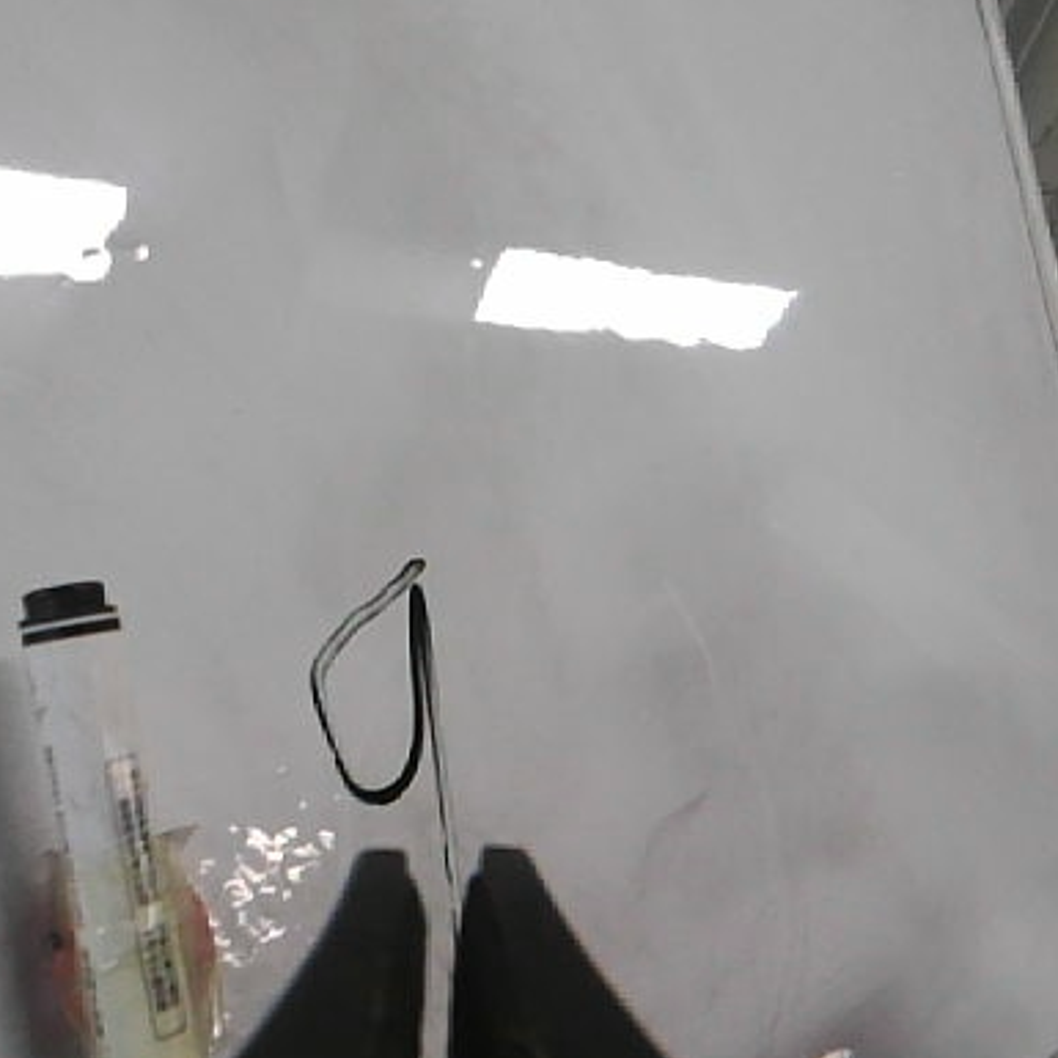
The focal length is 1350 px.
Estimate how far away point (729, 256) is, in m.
0.433
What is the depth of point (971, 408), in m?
0.545
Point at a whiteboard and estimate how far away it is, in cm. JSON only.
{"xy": [798, 696], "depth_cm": 41.0}
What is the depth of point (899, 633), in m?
0.465
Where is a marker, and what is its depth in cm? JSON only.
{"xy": [147, 1029], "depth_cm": 20.8}
